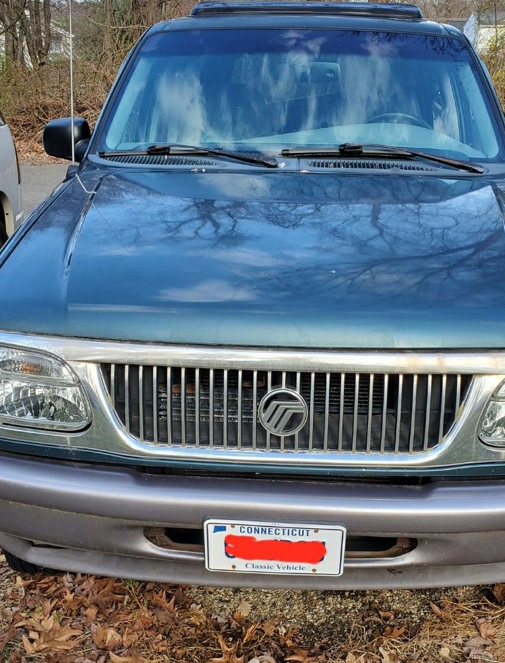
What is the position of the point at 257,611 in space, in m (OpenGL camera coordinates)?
(0.02, -0.97, -2.70)

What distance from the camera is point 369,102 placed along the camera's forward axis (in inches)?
130

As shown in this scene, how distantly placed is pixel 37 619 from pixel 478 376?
172 centimetres

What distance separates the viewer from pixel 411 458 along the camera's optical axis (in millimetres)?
2013

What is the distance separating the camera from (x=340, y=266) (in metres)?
2.18

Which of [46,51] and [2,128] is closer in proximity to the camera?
[2,128]

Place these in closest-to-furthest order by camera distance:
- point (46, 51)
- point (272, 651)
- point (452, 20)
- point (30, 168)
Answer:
point (272, 651)
point (30, 168)
point (46, 51)
point (452, 20)

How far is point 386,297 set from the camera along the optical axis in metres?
2.04

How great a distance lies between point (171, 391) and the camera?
80.1 inches

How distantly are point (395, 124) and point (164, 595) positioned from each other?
2.08 m

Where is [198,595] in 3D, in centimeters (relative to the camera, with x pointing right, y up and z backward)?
(-19, -95, -280)

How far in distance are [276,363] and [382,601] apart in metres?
1.24

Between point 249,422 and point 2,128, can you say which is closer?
point 249,422

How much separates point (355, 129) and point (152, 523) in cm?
192

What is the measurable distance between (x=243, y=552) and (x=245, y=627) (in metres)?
0.70

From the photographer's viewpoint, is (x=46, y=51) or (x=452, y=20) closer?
(x=46, y=51)

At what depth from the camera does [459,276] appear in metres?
2.15

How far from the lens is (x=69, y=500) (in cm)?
208

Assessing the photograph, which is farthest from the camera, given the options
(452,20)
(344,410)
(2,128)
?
(452,20)

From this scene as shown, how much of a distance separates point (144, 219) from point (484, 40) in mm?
12949

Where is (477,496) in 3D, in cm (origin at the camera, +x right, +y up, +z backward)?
(59, -43, -201)

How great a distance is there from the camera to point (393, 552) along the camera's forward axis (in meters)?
2.15

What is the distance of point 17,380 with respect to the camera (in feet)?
6.99
